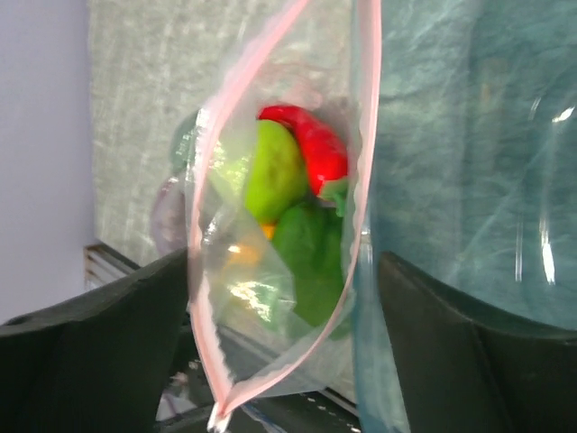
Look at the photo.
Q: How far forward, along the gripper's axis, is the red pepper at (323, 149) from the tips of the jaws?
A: 0.096 meters
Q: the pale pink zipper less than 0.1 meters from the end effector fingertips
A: yes
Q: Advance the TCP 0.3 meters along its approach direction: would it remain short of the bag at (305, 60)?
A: no
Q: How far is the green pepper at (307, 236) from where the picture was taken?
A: 0.236 meters
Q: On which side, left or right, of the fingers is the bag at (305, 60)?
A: right
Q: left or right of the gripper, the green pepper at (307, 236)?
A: right
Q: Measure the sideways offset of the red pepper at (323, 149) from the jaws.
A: 0.022 meters to the right
